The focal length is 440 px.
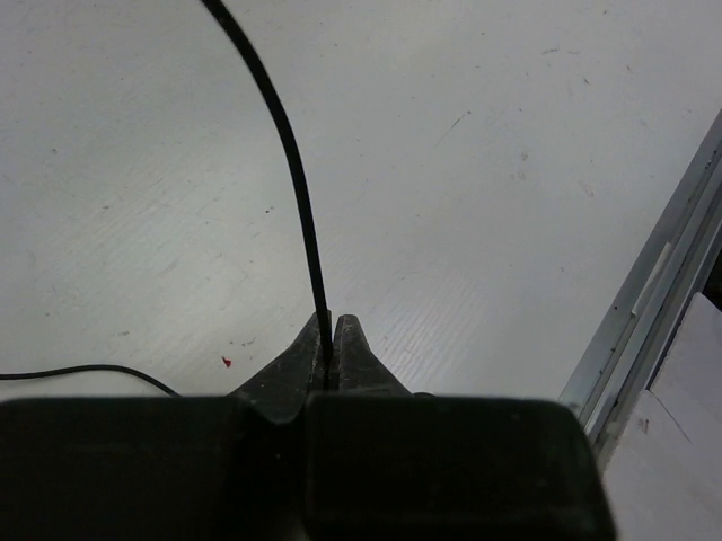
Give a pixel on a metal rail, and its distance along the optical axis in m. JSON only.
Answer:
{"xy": [649, 317], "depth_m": 0.297}

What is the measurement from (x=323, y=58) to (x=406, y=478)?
290 millimetres

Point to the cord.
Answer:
(301, 192)

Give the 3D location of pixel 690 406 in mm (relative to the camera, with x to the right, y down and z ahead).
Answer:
(218, 85, 281)

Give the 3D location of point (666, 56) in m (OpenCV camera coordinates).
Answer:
(0.267, -0.186, 0.373)

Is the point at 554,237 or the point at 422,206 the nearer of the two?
the point at 422,206

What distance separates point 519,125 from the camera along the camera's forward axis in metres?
0.31

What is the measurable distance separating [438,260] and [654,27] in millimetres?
319

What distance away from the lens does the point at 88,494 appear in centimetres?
3.1

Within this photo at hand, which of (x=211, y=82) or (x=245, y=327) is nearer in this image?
(x=245, y=327)

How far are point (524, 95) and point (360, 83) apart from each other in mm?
124

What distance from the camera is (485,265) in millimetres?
269

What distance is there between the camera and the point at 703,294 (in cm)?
31.0

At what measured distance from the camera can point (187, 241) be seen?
22.5cm

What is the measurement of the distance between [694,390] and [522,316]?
13.2 cm

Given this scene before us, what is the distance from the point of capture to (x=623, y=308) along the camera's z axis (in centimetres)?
29.1

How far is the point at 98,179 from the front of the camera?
8.70 inches

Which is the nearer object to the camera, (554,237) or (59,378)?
(59,378)

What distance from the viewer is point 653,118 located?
1.141 feet
